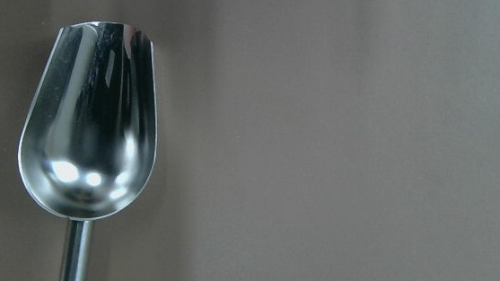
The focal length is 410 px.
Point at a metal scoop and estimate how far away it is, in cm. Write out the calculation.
Position in the image: (87, 150)
Opposite edges: (23, 181), (146, 181)
Span in the image = 146 − 23 = 123 px
Real span ≈ 8.6 cm
Depth = focal length × real span / span in the image = 410 × 8.6 / 123 = 28.7 cm
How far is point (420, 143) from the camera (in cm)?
33.0
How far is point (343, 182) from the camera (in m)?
0.33
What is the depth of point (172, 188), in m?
0.34
